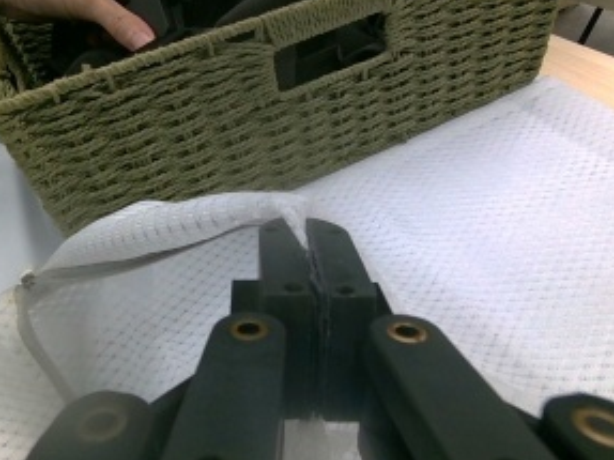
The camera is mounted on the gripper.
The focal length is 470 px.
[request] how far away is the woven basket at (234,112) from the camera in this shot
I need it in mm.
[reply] 271 millimetres
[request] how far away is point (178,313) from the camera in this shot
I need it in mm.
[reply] 257 millimetres
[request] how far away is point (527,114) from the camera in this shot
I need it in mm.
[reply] 368 millimetres
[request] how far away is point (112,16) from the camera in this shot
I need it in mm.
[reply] 280 millimetres
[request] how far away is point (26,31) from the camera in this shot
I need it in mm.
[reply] 395 millimetres
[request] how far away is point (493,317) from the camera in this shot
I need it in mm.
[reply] 250 millimetres
